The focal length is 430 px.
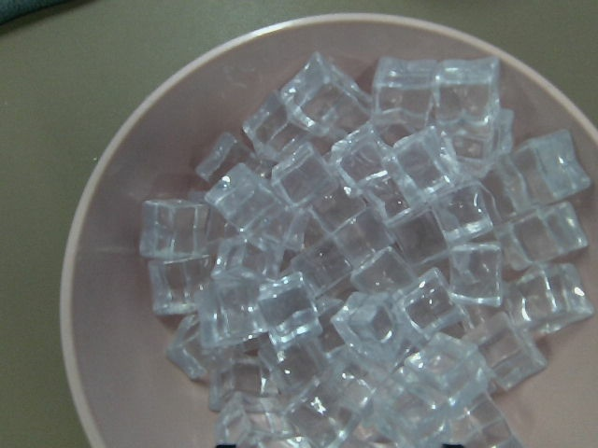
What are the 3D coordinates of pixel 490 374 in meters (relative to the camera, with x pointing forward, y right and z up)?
(0.174, 0.077, -0.061)

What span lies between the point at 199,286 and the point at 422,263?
9.7cm

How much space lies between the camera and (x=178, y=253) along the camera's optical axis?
180mm

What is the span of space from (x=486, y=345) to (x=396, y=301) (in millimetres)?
40

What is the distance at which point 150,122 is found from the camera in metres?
0.158

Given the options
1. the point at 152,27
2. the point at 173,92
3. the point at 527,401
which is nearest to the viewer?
the point at 173,92

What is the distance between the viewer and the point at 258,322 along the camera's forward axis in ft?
0.577

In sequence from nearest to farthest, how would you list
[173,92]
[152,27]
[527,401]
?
[173,92] < [527,401] < [152,27]

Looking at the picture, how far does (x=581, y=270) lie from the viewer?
17.3 cm

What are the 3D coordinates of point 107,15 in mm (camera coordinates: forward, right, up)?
(273, -122, 131)

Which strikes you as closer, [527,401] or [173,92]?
[173,92]

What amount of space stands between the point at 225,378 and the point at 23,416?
0.126m

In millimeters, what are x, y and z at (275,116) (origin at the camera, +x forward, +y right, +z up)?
(180, -10, 44)

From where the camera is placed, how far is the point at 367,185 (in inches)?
7.25

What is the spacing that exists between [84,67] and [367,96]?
0.614ft

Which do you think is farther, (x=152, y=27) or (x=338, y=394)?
(x=152, y=27)

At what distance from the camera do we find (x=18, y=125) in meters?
0.257

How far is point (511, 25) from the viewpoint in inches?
10.74

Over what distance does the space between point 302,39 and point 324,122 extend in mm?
34

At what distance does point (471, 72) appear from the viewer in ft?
0.523

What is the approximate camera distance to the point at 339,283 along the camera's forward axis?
0.621 ft

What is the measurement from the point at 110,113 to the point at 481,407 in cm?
24.7
